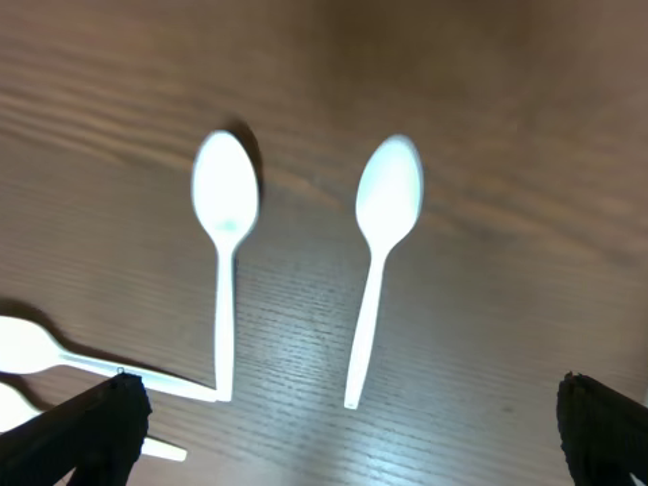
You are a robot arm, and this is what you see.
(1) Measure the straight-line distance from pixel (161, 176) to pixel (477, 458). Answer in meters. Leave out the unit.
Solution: 0.27
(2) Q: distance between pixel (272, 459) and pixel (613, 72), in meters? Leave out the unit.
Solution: 0.31
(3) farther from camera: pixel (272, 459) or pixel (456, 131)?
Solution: pixel (272, 459)
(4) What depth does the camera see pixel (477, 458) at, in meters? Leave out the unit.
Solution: 0.28
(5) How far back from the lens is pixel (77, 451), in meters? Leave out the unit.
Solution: 0.08
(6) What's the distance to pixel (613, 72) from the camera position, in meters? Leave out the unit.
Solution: 0.23
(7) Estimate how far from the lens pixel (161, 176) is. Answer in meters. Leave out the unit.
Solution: 0.27
